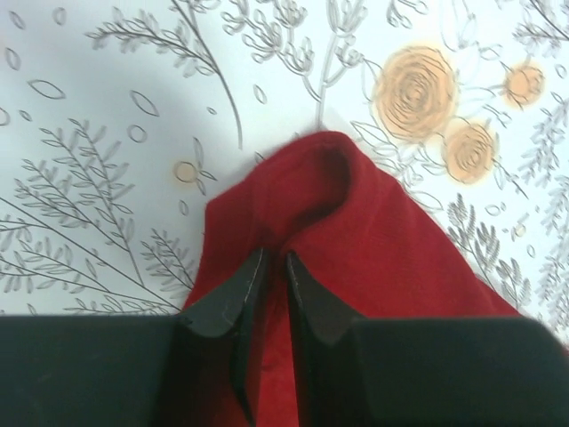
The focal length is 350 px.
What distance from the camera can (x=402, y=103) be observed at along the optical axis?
14.9 centimetres

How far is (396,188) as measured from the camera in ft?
0.511

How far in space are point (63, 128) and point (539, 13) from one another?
201mm

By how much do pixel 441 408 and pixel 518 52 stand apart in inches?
7.08

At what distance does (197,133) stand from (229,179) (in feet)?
0.070

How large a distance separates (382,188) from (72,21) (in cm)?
13.1

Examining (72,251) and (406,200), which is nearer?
(72,251)

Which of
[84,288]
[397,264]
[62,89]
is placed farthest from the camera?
[397,264]

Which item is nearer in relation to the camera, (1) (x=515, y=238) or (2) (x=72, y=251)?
(2) (x=72, y=251)

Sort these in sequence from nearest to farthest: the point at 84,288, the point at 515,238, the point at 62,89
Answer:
1. the point at 62,89
2. the point at 84,288
3. the point at 515,238

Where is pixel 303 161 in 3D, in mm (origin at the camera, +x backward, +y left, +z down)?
(-142, -11, -22)

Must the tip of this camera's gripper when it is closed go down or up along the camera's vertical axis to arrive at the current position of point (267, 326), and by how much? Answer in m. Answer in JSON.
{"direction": "down", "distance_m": 0.029}

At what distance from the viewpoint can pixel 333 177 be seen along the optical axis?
14.6cm

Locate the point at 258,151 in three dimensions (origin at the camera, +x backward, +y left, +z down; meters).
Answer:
(-0.141, 0.008, -0.026)

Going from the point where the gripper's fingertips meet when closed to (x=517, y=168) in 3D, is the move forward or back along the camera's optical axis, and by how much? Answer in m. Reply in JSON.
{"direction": "forward", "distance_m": 0.022}

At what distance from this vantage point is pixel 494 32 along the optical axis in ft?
0.488

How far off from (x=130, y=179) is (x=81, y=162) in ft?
0.058

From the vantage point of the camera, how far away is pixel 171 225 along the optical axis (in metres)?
0.141

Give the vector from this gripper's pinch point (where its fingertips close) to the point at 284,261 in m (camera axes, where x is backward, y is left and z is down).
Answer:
(0.003, -0.004, 0.001)

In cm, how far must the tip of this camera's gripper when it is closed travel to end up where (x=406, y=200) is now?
6.6

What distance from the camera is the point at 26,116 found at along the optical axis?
0.120 m

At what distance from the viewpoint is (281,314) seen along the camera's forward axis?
0.501ft

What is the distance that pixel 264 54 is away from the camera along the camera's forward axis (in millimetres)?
131

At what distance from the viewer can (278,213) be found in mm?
145

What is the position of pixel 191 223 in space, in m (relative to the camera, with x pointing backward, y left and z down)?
(-0.143, 0.035, 0.003)

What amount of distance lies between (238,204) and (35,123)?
0.253ft
